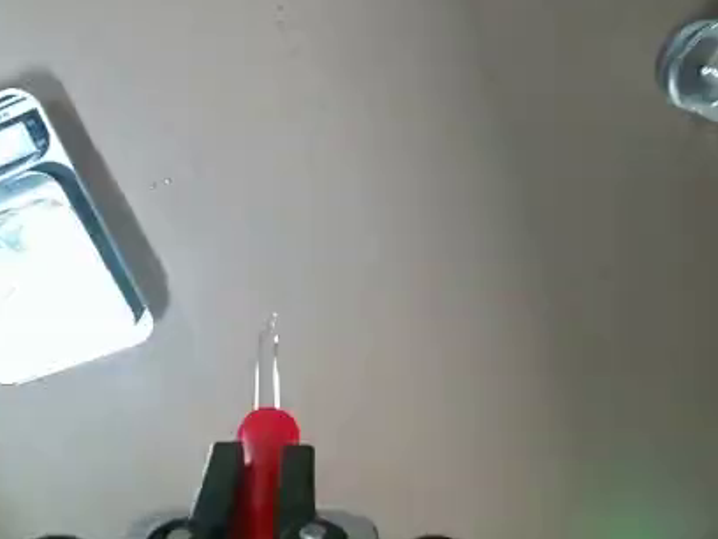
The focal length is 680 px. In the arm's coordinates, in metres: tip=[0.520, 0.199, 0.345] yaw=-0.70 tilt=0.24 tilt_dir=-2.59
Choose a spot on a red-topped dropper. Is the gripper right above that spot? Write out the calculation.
Red-topped dropper: pixel (264, 450)
Spot straight below the gripper: (328, 150)
Error right in the image ≈ 0.000 m
Error up in the image ≈ 0.006 m, after correcting for the viewing angle (in raw pixels, the point is below the landing spot)
Image right, in the arm's axes = (cos(yaw), sin(yaw)) = (cos(-0.70), sin(-0.70)) = (0.765, -0.644)
Image up, in the arm's axes = (-sin(yaw), cos(yaw)) = (0.644, 0.765)
Move = error right * image right + error up * image up = 0.000 * (0.765, -0.644) + 0.006 * (0.644, 0.765) = (0.004, 0.005) m
Goal = tip + move = (0.520, 0.199) + (0.004, 0.005) = (0.524, 0.204) m
Length of the move = sqrt(0.004^2 + 0.005^2) = 0.006 m
Lined up (within 0.02 m)? 0.006 < 0.02, so yes
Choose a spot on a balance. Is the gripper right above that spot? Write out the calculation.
Balance: pixel (7, 236)
Spot straight below the gripper: (328, 150)
Error right in the image ≈ -0.222 m
Error up in the image ≈ -0.053 m
Image right, in the arm's axes = (cos(yaw), sin(yaw)) = (cos(-0.70), sin(-0.70)) = (0.765, -0.644)
Image up, in the arm's axes = (-sin(yaw), cos(yaw)) = (0.644, 0.765)
Move = error right * image right + error up * image up = -0.222 * (0.765, -0.644) + (-0.053) * (0.644, 0.765) = (-0.204, 0.102) m
Goal = tip + move = (0.520, 0.199) + (-0.204, 0.102) = (0.316, 0.301) m
Length of the move = sqrt((-0.204)^2 + 0.102^2) = 0.228 m
Lined up (within 0.02 m)? 0.228 >= 0.02, so no
